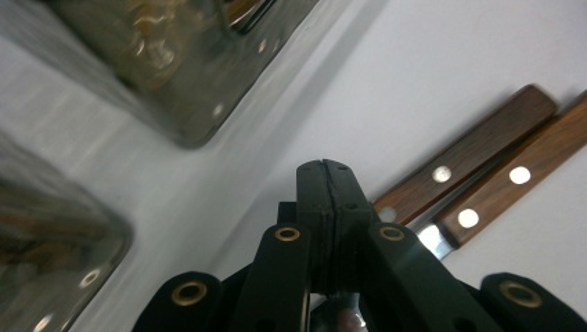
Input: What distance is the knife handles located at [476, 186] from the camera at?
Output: Depth: 11.1cm.
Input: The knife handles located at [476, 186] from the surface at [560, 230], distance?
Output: Roughly 3.9cm.
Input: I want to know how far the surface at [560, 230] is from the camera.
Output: Estimated at 11.5cm.
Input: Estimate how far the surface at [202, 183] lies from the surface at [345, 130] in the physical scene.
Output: About 6.3cm apart.
